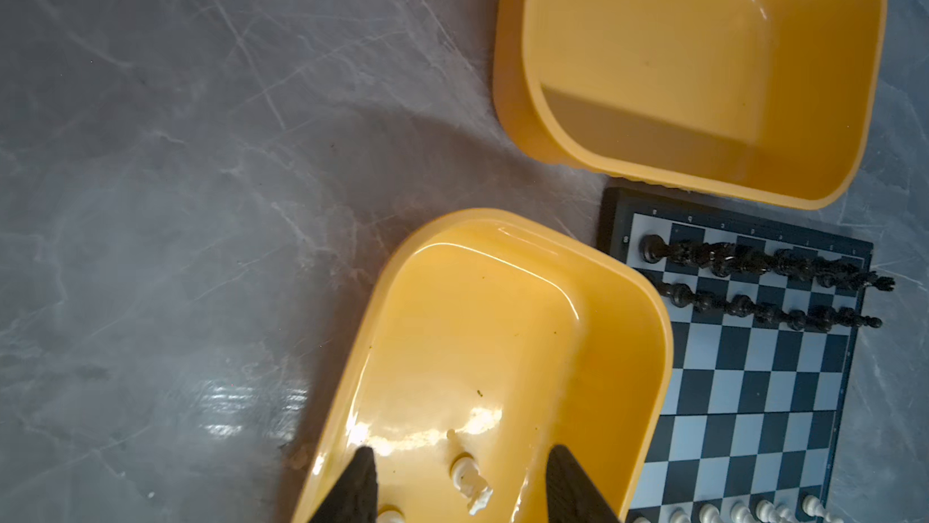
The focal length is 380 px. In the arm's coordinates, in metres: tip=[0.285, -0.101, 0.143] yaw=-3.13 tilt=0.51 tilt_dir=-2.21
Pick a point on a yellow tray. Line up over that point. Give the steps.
Yellow tray: at (512, 351)
Spot straight below the gripper: (387, 333)
Offset right in the picture ~ 0.080 m
Offset up in the picture ~ -0.018 m
Picture right, in the arm's axes = (cos(yaw), sin(yaw)) = (cos(-3.13), sin(-3.13)) = (-1.000, -0.012)
Picture up, in the arm's axes = (-sin(yaw), cos(yaw)) = (0.012, -1.000)
Move = offset right * picture right + offset up * picture up = 0.080 * (-1.000, -0.012) + (-0.018) * (0.012, -1.000) = (-0.080, 0.017) m
New position = tip + move = (0.285, -0.101) + (-0.080, 0.017) = (0.205, -0.084) m
Distance to move = sqrt((-0.080)**2 + 0.017**2) = 0.082 m
Already lined up (within 0.02 m)? 0.082 >= 0.02, so no
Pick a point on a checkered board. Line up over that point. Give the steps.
Checkered board: at (748, 424)
Spot straight below the gripper: (387, 333)
Offset right in the picture ~ 0.283 m
Offset up in the picture ~ -0.091 m
Picture right, in the arm's axes = (cos(yaw), sin(yaw)) = (cos(-3.13), sin(-3.13)) = (-1.000, -0.012)
Picture up, in the arm's axes = (-sin(yaw), cos(yaw)) = (0.012, -1.000)
Move = offset right * picture right + offset up * picture up = 0.283 * (-1.000, -0.012) + (-0.091) * (0.012, -1.000) = (-0.284, 0.088) m
New position = tip + move = (0.285, -0.101) + (-0.284, 0.088) = (0.001, -0.013) m
Distance to move = sqrt((-0.284)**2 + 0.088**2) = 0.297 m
Already lined up (within 0.02 m)? 0.297 >= 0.02, so no
